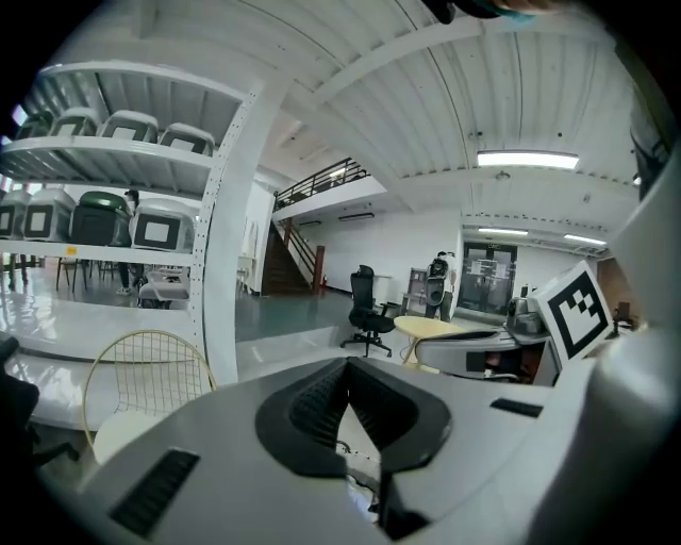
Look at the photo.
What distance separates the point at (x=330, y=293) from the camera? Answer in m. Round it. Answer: roughly 4.64 m
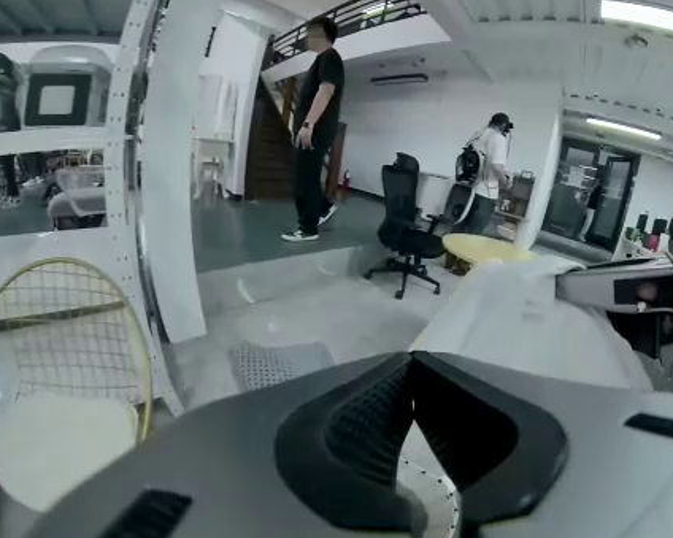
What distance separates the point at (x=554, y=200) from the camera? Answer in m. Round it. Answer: roughly 3.74 m
